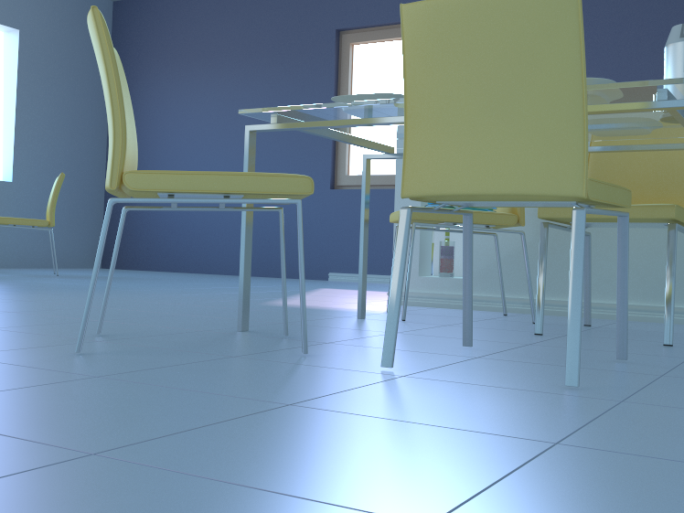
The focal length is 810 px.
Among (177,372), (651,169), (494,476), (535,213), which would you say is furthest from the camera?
(535,213)

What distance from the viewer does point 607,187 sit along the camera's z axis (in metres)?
1.55

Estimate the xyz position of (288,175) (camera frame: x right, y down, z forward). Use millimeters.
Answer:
(-111, -170, 1699)

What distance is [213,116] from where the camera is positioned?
22.9 ft

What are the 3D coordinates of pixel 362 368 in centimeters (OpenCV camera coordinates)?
(4, 21, 155)

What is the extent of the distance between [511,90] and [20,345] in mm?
1147

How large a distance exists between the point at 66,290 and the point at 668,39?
115 inches

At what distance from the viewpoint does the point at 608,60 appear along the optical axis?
17.1ft

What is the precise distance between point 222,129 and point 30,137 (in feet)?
5.28

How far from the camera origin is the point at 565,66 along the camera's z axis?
1.40 m

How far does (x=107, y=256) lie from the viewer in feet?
25.0

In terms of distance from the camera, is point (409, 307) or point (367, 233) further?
point (409, 307)

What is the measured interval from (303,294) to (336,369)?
0.76 ft

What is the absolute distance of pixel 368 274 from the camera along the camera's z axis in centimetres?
614

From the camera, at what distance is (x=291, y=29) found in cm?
656

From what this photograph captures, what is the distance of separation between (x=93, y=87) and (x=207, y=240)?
187 cm

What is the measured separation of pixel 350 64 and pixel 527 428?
5.56 metres

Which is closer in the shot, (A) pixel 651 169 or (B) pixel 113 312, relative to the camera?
(A) pixel 651 169

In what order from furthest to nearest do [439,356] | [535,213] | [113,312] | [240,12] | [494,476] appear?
[240,12] > [535,213] > [113,312] > [439,356] > [494,476]

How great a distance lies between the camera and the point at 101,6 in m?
7.52

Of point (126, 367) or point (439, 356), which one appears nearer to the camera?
point (126, 367)

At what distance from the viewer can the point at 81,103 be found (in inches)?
291

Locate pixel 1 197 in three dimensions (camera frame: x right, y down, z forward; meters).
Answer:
(-2.77, -0.49, 6.74)
